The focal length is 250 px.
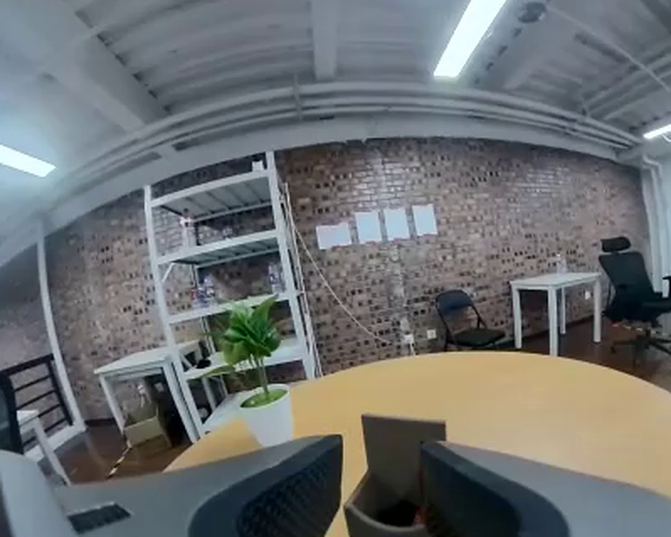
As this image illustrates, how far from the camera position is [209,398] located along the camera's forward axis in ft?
7.161

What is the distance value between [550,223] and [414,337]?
6.850 feet

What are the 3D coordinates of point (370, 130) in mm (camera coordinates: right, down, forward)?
(296, -1325, 2346)

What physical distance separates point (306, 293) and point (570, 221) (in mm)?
3158

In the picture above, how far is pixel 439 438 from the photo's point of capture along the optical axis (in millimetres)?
163

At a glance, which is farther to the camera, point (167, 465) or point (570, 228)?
point (570, 228)

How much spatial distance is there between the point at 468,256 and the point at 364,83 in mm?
1784

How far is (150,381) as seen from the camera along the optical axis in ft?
7.378

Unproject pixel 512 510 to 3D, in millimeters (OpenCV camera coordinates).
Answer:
(40, 56, 33)

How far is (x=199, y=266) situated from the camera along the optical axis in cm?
231.6

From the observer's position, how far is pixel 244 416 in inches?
16.57

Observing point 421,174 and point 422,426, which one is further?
point 421,174

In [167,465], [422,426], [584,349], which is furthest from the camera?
[584,349]

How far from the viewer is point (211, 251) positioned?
5.723ft

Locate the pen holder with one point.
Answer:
(390, 522)

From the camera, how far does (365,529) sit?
5.60 inches

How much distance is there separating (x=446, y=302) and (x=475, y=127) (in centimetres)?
190.2

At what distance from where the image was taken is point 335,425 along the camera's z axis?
459 millimetres
